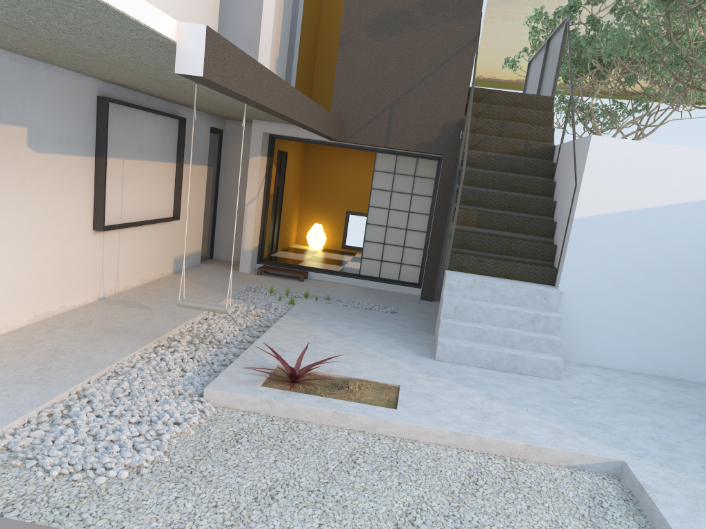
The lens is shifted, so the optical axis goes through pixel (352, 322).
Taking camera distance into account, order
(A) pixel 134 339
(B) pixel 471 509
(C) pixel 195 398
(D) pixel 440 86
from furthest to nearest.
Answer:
(D) pixel 440 86
(A) pixel 134 339
(C) pixel 195 398
(B) pixel 471 509

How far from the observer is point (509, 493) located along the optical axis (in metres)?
3.60

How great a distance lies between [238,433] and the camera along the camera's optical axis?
12.8 feet

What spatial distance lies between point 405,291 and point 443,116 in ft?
8.44

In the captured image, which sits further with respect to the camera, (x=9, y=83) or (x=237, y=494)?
(x=9, y=83)

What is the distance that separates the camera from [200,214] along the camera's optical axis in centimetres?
898

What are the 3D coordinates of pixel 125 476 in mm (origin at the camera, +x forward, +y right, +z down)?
(3194, -1196, 814)

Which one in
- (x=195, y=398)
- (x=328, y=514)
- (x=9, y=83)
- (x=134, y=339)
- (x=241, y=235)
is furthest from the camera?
(x=241, y=235)

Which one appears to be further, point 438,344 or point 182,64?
point 438,344

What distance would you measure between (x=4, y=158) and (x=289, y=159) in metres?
6.22

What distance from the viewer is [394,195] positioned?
29.6 feet

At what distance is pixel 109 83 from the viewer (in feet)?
19.6

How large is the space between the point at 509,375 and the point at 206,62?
3691 mm

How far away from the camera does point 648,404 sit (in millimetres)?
5261

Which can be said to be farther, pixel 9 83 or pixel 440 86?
pixel 440 86

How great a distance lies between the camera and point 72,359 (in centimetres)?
464

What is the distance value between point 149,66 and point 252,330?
2.64 metres

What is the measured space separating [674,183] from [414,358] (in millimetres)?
3010

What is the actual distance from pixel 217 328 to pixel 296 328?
78 centimetres

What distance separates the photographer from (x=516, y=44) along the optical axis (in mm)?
18736

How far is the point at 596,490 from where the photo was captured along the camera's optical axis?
3797 millimetres

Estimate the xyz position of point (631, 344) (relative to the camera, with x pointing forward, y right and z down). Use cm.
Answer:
(621, 284, 23)

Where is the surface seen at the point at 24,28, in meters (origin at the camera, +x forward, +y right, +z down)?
(3.39, -1.83, -1.64)
